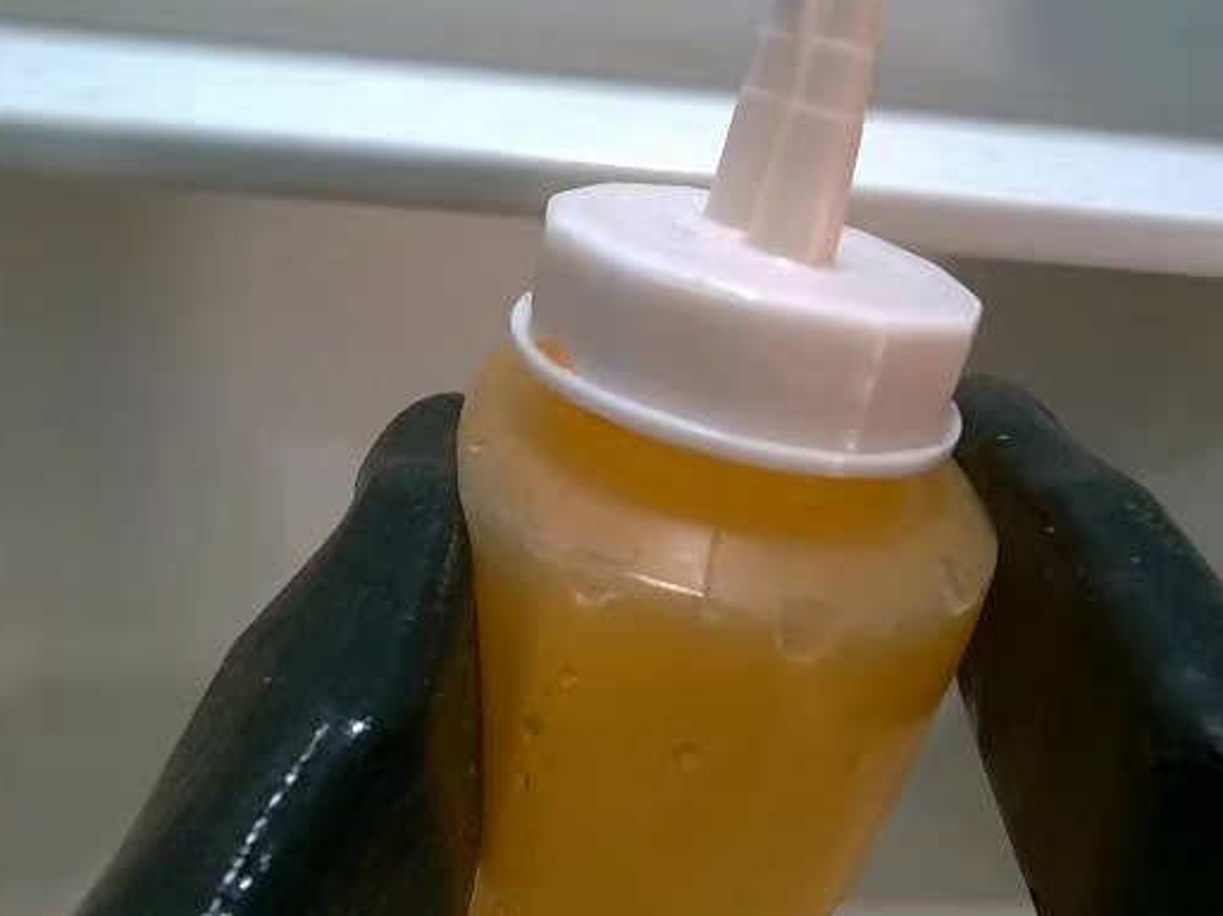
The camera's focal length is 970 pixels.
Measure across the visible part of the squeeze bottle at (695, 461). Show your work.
True size ≈ 3.5 cm
Opposite edges: (461, 467), (950, 455)
Size in pixels = sqrt((950 - 461)^2 + (467 - 455)^2) = 489 px
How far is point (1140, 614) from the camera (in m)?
0.061
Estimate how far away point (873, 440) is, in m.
0.063
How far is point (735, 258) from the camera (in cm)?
6.4
